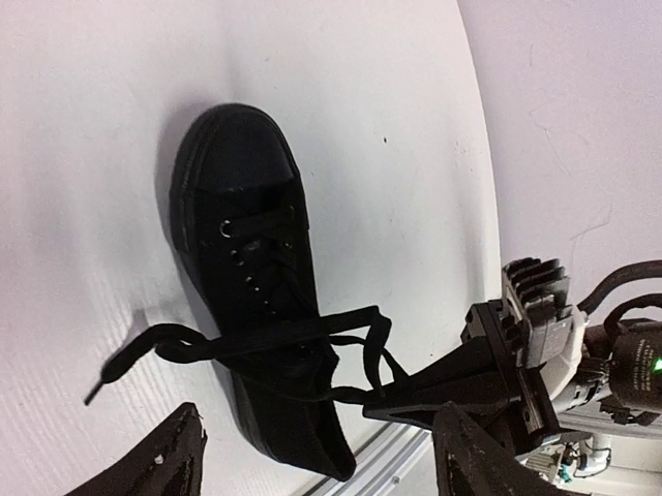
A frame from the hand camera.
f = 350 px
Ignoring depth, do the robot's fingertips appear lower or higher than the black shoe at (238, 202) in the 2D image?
lower
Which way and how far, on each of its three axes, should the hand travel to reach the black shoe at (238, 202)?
left 4.4cm, up 2.9cm and forward 10.8cm
